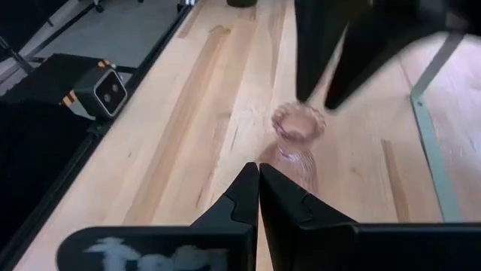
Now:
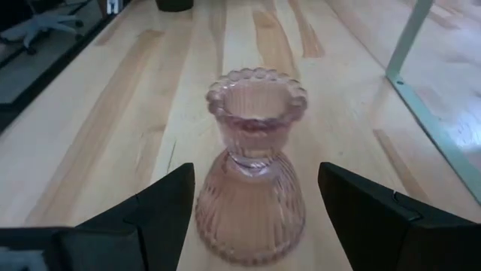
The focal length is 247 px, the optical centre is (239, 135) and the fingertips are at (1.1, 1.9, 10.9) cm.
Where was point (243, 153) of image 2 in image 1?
[285, 149]
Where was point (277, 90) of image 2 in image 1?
[310, 120]
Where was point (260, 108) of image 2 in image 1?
[300, 128]
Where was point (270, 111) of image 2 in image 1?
[304, 129]
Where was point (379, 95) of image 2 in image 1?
[397, 111]
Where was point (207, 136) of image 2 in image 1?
[259, 126]
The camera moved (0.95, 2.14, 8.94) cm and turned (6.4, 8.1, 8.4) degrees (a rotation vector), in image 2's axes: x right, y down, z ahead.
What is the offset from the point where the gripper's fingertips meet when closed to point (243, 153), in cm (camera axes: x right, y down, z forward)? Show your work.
Same point in image 1: (285, 149)
Lens distortion: small
With the camera's turn undone = (285, 149) rotated by (-6.4, -8.1, -8.4) degrees = (254, 172)
Disparity in y = 172 - 153 = 19 px
Pixels from centre = 172 - 135 = 37 px
Depth = (focal length × move down - pixels from centre × move ahead) / disparity = (247 × 2.14 - 37 × 8.94) / 19 = (528.58 - 330.78) / 19 = 197.8 / 19 = 10.4 cm
Right of the camera = (x - centre x) × depth / focal length = (243 - 239) × 10.4 / 247 = 0.2 cm
Down from the camera = (y - centre y) × depth / focal length = (153 - 135) × 10.4 / 247 = 0.8 cm
From the fingertips = (right, down, depth) - fingertips = (0.2, 0.8, 10.4) - (1.1, 1.9, 10.9) = (-0.9, -1.1, -0.5) cm
If I closed now, would that point be between the fingertips? maybe
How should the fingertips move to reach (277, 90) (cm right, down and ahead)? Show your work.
Same point in image 1: (310, 120)
Lens distortion: small
With the camera's turn undone = (310, 120) rotated by (-6.4, -8.1, -8.4) degrees = (273, 140)
Disparity in y = 140 - 90 = 50 px
Pixels from centre = 140 - 135 = 5 px
Depth = (focal length × move down - pixels from centre × move ahead) / disparity = (247 × 2.14 - 5 × 8.94) / 50 = (528.58 - 44.7) / 50 = 483.88 / 50 = 9.7 cm
Right of the camera = (x - centre x) × depth / focal length = (277 - 239) × 9.7 / 247 = 1.5 cm
Down from the camera = (y - centre y) × depth / focal length = (90 - 135) × 9.7 / 247 = -1.8 cm
From the fingertips = (right, down, depth) - fingertips = (1.5, -1.8, 9.7) - (1.1, 1.9, 10.9) = (0.4, -3.7, -1.2) cm
If I closed now, would that point be between the fingertips? no
